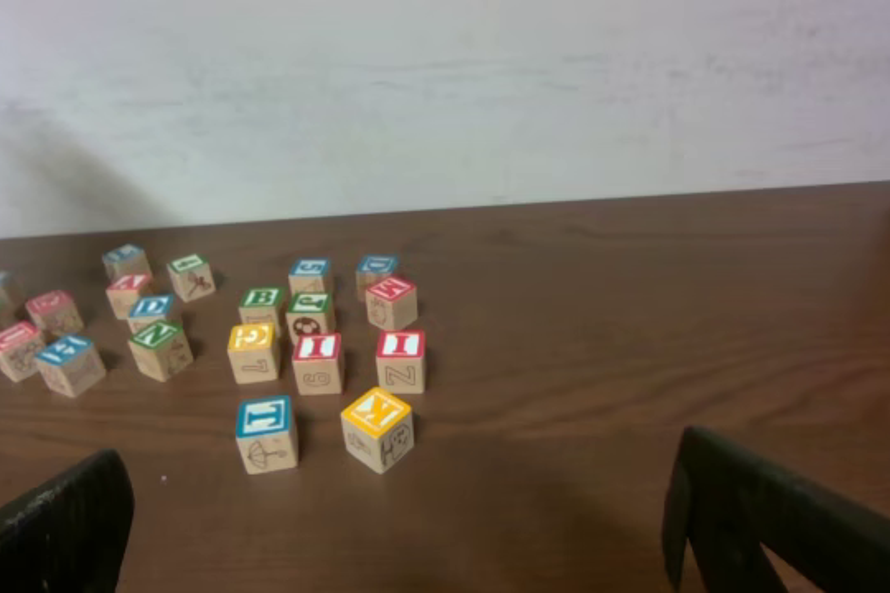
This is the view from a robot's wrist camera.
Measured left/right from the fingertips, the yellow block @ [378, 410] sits 0.7 cm left.
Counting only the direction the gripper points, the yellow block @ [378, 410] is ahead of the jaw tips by 17.8 cm.
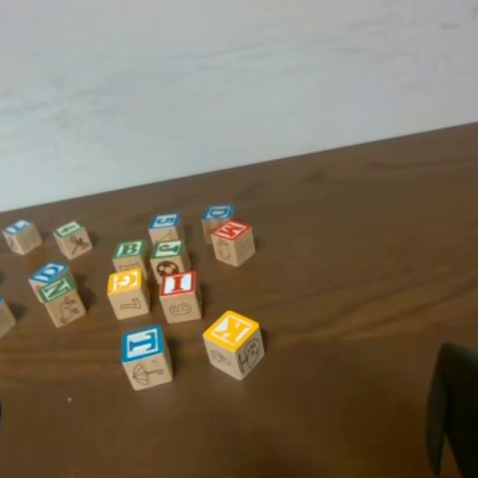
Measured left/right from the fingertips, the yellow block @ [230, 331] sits 1.9 cm right.
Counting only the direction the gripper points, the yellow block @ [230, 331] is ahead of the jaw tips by 17.6 cm.
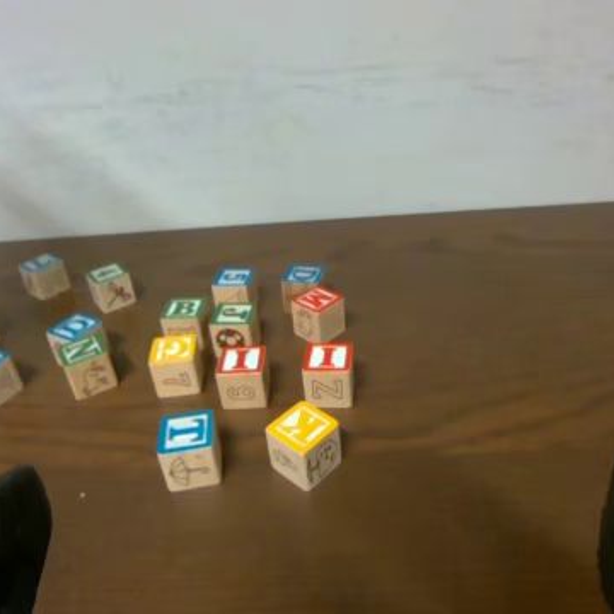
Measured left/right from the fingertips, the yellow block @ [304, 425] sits 0.7 cm left.
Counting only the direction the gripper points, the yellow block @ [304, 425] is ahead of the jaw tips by 17.8 cm.
